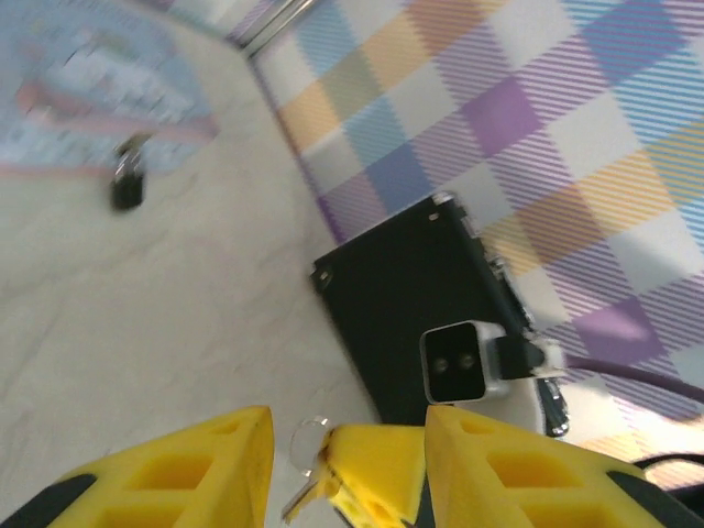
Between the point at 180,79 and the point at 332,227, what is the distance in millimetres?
367

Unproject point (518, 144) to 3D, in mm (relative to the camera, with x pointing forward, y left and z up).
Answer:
(616, -248, 173)

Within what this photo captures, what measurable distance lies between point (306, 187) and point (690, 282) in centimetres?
54.6

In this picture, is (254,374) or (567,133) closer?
(254,374)

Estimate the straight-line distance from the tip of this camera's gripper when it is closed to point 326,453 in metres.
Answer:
0.078

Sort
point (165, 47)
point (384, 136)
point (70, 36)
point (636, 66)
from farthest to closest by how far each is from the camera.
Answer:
1. point (384, 136)
2. point (636, 66)
3. point (165, 47)
4. point (70, 36)

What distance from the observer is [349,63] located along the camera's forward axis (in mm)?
706

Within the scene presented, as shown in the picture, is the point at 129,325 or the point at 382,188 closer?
the point at 129,325

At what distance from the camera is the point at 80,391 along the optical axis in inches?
11.27

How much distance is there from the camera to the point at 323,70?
0.726 m

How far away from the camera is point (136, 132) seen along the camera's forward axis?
0.343 meters

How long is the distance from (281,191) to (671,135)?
0.512m

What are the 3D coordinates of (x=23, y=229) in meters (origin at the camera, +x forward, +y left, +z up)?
(0.302, 0.228, 0.025)

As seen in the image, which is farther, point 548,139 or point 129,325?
point 548,139

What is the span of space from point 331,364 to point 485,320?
0.192 m

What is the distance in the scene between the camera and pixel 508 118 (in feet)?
2.022

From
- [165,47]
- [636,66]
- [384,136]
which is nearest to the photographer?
[165,47]

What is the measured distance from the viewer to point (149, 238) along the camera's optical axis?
39.0cm

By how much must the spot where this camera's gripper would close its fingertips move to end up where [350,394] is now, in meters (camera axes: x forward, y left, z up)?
(0.444, -0.005, -0.125)

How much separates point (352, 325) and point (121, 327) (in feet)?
0.929

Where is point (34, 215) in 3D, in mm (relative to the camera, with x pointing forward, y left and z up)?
(313, 228, 37)

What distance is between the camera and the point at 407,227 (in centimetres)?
49.4

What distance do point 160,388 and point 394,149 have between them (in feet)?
1.672

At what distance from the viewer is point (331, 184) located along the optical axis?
29.52 inches

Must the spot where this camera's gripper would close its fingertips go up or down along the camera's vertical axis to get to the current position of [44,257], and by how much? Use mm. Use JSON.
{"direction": "up", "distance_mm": 41}

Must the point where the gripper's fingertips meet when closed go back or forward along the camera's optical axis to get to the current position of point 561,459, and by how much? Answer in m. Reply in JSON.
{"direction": "back", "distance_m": 0.025}

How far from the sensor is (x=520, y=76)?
60.2 cm
